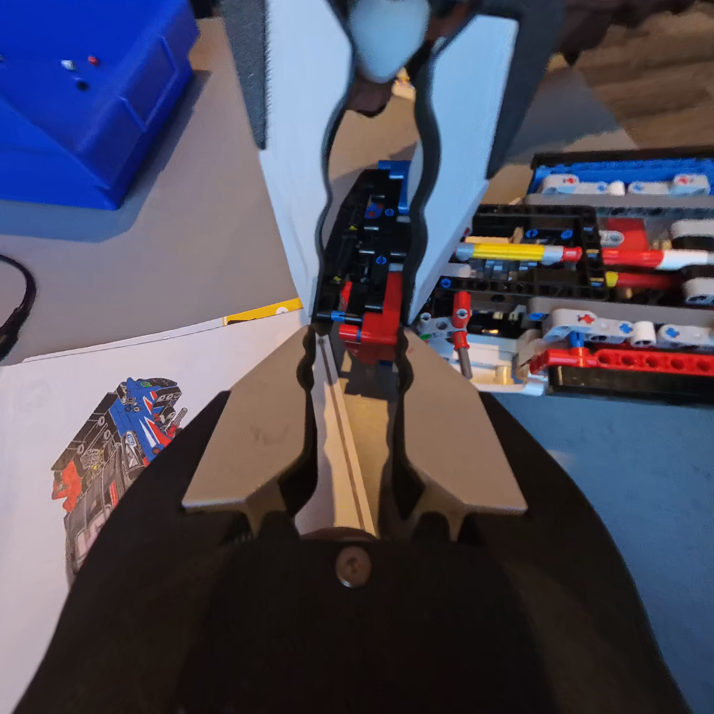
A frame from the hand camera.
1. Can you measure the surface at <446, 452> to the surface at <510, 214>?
around 13.5 cm
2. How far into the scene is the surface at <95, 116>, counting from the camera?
around 19.6 cm
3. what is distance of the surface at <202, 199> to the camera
around 23.8 cm
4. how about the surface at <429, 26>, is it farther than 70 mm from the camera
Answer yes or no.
yes
